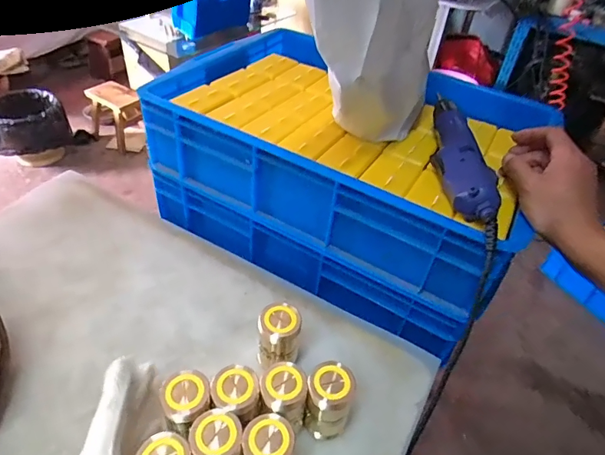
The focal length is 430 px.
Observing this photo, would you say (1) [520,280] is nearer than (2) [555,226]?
No

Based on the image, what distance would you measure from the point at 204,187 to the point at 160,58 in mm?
1684

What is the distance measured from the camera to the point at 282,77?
64.7cm

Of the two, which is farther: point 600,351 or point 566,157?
point 600,351

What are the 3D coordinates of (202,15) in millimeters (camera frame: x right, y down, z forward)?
(-445, -940, 1922)

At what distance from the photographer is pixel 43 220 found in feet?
1.981

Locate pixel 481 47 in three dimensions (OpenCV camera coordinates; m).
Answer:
(0.925, -0.933, 2.240)

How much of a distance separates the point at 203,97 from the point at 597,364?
1.502 meters

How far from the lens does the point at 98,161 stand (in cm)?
216.2

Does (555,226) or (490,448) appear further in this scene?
(490,448)

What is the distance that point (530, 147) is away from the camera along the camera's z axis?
0.475 metres

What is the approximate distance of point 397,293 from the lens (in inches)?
19.83

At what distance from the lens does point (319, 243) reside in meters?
0.521

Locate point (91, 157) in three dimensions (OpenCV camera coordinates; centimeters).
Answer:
(-107.2, -35.7, 219.9)

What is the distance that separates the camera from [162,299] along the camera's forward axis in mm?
505

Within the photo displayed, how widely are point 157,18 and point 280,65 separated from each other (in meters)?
1.764

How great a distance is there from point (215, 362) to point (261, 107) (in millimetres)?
318

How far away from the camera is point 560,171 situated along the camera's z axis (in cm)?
41.6

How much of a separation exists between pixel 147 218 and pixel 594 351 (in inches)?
58.46

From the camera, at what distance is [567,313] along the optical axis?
1.451 meters

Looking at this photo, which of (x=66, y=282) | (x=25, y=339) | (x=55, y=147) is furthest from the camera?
(x=55, y=147)

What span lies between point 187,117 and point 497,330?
129.5cm

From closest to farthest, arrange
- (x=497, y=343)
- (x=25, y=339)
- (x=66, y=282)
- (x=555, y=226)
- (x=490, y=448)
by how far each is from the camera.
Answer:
(x=555, y=226) → (x=25, y=339) → (x=66, y=282) → (x=490, y=448) → (x=497, y=343)
